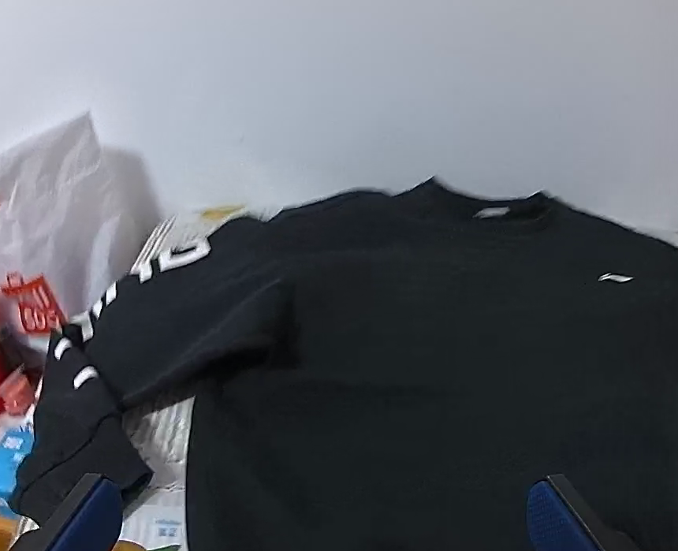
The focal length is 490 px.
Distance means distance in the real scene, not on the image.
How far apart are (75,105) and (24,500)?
1.663 ft

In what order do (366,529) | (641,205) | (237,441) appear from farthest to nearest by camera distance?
(641,205), (237,441), (366,529)

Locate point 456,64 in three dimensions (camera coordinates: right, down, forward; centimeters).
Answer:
(14.6, -26.9, 56.4)

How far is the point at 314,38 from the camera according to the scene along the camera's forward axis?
1.783 ft

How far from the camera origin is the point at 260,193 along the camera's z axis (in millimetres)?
642

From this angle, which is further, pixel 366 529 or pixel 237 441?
pixel 237 441

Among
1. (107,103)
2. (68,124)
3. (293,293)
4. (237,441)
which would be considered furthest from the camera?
(107,103)

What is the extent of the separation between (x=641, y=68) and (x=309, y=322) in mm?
587

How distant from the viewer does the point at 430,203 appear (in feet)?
2.015

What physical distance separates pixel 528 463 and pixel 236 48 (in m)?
0.538

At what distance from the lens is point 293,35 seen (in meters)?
0.540

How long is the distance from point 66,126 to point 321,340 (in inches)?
15.70

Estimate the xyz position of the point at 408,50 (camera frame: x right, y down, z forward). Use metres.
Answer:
(0.086, -0.281, 0.555)

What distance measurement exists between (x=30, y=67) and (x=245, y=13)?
0.302 m

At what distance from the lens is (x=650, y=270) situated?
1.742 ft

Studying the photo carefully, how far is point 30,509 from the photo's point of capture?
24.8cm

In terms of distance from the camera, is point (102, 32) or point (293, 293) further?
point (102, 32)

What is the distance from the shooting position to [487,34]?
1.782 feet

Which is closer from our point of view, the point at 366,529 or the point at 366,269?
the point at 366,529

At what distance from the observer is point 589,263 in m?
0.537

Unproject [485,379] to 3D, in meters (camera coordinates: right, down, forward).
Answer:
(0.115, 0.079, 0.363)

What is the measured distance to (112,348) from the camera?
397 millimetres

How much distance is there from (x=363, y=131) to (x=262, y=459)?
442 mm
